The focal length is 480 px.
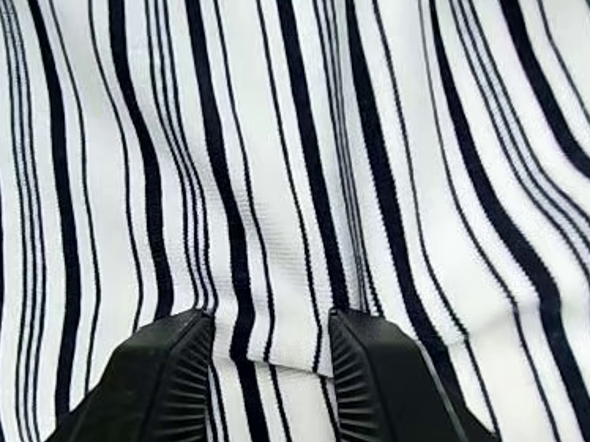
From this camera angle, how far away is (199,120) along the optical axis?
0.113 metres

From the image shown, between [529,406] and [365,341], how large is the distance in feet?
0.115

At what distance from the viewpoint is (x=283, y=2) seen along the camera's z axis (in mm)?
109

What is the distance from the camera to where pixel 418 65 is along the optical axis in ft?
0.336

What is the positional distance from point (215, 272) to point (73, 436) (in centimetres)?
5.1

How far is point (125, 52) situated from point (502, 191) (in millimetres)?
89

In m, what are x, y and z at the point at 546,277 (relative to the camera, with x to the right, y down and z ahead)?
(0.046, 0.010, 0.088)

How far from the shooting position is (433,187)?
3.87 inches

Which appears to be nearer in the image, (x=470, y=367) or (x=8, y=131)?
(x=470, y=367)

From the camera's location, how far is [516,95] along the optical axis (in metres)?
0.099

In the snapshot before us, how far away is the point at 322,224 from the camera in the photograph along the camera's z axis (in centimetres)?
10.2

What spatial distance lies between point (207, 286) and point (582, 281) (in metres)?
0.073

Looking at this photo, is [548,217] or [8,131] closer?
[548,217]

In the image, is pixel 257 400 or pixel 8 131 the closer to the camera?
pixel 257 400

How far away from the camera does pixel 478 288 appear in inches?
3.53

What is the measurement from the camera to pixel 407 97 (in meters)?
0.102

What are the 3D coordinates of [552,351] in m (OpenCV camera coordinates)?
(0.046, 0.023, 0.084)

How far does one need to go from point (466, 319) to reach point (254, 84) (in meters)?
0.066

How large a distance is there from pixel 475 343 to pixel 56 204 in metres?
0.100

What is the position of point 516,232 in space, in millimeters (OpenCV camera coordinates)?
(42, 3, 92)

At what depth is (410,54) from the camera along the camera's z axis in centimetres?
10.3
